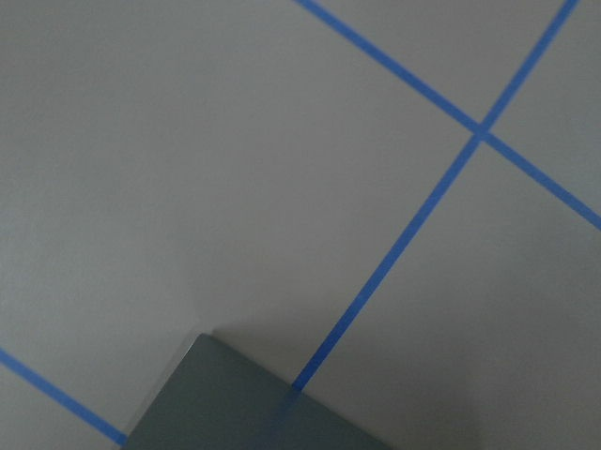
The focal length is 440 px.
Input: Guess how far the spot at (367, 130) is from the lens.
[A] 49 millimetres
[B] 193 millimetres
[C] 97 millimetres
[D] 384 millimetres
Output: D
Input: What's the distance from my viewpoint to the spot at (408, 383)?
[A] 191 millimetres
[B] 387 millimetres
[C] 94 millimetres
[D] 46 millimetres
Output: B
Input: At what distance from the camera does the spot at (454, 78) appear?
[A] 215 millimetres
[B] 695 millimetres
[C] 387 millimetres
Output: C
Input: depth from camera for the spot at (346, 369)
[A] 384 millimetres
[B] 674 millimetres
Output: A
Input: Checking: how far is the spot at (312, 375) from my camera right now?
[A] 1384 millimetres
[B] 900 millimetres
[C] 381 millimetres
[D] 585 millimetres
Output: C
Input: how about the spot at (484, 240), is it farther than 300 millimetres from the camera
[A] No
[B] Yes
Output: B
